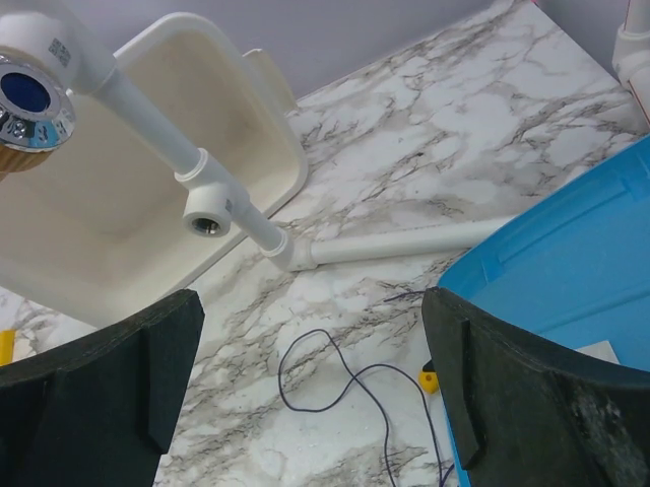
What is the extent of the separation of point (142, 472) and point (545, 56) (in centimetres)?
54.2

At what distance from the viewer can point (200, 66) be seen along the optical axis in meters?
0.417

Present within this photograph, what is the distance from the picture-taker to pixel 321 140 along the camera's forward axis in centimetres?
54.0

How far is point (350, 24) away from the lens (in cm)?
54.4

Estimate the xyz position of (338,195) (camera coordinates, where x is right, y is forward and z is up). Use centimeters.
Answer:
(1.3, 47.8, 6.0)

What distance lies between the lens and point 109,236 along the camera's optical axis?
55.9 centimetres

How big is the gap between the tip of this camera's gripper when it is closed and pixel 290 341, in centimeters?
26.9

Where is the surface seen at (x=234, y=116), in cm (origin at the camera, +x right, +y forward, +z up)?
(-12.5, 53.0, 17.3)

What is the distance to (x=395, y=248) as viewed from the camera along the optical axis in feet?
1.280

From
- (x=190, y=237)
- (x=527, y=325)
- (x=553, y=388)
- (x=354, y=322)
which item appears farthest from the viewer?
(x=190, y=237)

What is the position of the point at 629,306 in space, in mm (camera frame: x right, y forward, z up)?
(149, 194, -30)

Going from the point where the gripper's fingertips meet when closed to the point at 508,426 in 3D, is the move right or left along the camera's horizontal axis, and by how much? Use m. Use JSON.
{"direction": "right", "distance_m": 0.043}

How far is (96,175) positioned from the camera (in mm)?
469

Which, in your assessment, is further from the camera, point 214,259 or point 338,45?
point 338,45

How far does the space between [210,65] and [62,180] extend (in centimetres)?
22.3

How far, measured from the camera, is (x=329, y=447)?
337 millimetres

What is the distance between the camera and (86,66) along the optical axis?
22.7 centimetres

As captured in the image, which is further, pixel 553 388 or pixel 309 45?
pixel 309 45

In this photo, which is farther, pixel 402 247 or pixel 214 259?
pixel 214 259

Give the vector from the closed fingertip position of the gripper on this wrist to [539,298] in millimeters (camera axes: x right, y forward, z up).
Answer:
(132, 86, -12)

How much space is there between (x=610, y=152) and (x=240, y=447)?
441 mm

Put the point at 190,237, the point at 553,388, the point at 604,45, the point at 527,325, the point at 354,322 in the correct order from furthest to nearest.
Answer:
1. the point at 190,237
2. the point at 604,45
3. the point at 354,322
4. the point at 527,325
5. the point at 553,388

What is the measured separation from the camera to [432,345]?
14.1 centimetres

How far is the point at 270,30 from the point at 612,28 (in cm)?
39.8

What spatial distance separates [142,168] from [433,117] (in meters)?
0.359

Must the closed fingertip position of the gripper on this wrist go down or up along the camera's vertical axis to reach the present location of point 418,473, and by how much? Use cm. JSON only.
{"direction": "down", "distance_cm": 15.4}

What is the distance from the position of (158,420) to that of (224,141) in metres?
0.503
